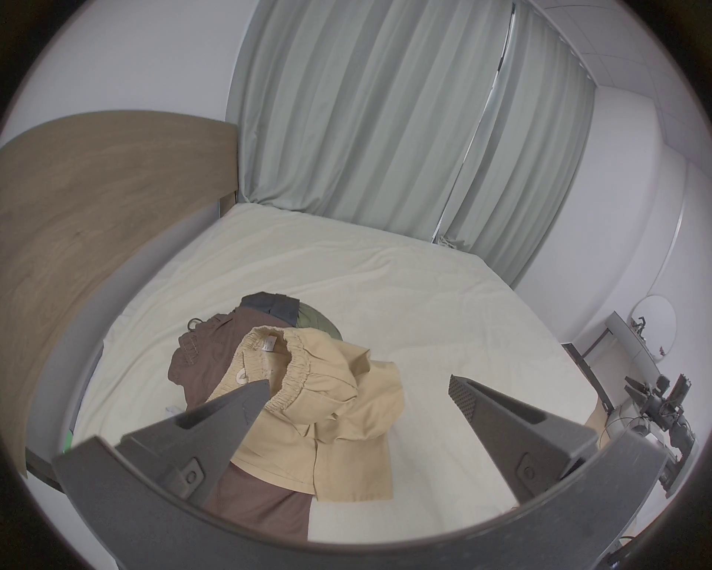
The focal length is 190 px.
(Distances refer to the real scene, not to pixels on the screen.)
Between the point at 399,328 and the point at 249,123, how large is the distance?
4.195 feet

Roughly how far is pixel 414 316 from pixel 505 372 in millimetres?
378

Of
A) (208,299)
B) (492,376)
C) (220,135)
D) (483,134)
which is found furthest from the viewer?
(483,134)

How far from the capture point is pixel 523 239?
1.479 m

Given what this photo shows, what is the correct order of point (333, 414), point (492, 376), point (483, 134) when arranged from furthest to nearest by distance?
1. point (483, 134)
2. point (492, 376)
3. point (333, 414)

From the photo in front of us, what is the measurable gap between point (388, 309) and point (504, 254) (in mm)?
1697

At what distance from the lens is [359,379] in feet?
1.040

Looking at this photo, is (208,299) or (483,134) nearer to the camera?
(208,299)

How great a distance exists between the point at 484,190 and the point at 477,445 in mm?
1554

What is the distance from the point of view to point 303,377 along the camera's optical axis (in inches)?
9.21

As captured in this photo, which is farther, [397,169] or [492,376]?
[397,169]

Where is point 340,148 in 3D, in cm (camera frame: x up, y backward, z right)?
(80.7, -98.9, -8.7)

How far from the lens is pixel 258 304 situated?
1.383 ft

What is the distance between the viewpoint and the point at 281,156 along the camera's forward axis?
96.5cm

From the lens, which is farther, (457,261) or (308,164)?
(457,261)

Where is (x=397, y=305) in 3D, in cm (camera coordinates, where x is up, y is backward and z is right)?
(-7.1, -65.3, 14.4)

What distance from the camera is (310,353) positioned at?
0.269 meters

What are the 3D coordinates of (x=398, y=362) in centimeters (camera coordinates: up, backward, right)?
(-19.7, -46.5, 10.8)

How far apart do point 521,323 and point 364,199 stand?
1.202 m

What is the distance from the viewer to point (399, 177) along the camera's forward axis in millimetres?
1135

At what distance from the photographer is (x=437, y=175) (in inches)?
44.99

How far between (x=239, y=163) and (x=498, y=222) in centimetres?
200.6

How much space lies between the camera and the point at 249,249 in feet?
2.186
